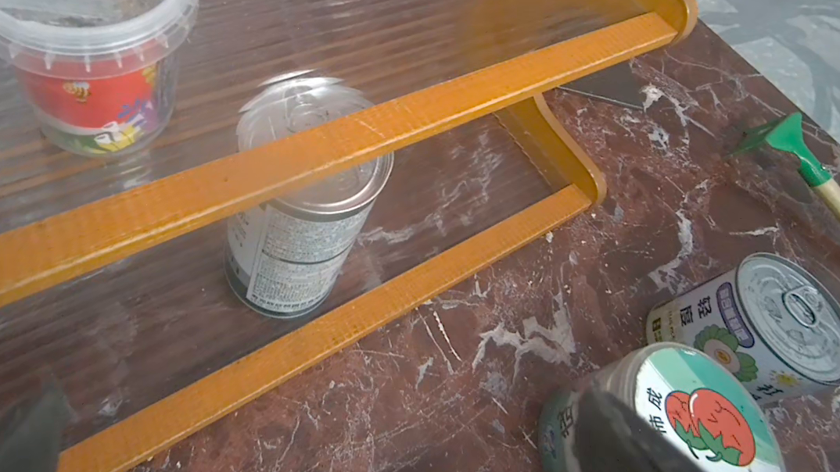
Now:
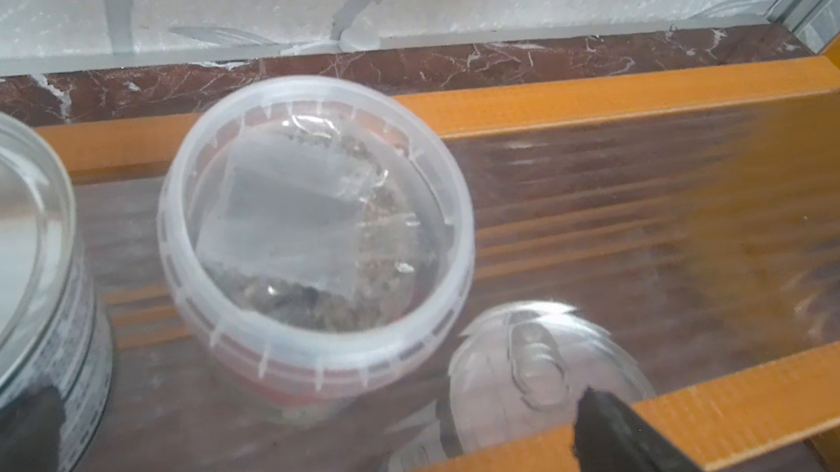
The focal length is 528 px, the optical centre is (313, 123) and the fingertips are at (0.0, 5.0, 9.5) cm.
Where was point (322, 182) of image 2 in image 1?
out of view
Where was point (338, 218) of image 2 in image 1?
out of view
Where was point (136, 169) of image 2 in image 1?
out of view
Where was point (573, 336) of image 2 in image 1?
[328, 90]
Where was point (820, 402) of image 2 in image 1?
[475, 97]
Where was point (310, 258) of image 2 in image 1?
[80, 2]
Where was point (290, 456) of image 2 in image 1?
[117, 184]
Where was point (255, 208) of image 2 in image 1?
out of view
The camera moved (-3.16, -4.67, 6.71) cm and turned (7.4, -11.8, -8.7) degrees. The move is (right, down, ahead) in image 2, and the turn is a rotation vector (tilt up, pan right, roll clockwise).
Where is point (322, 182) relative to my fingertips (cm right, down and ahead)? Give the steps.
In image 1: out of view, so can't triangulate
Depth by eye ~ 12.3 cm
Right of the camera = (x - centre x) * depth / focal length = (322 - 313) * 12.3 / 528 = 0.2 cm
Down from the camera = (y - centre y) * depth / focal length = (182 - 123) * 12.3 / 528 = 1.4 cm
From the fingertips = (right, down, depth) - fingertips = (0.2, 1.4, 12.3) - (0.0, 5.0, 9.5) = (0.2, -3.6, 2.8) cm
Is that point where the fingertips would close? no
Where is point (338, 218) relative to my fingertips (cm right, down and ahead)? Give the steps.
In image 1: out of view, so can't triangulate
Depth by eye ~ 11.9 cm
Right of the camera = (x - centre x) * depth / focal length = (338 - 313) * 11.9 / 528 = 0.6 cm
Down from the camera = (y - centre y) * depth / focal length = (218 - 123) * 11.9 / 528 = 2.1 cm
From the fingertips = (right, down, depth) - fingertips = (0.6, 2.1, 11.9) - (0.0, 5.0, 9.5) = (0.6, -2.9, 2.4) cm
Is that point where the fingertips would close? no
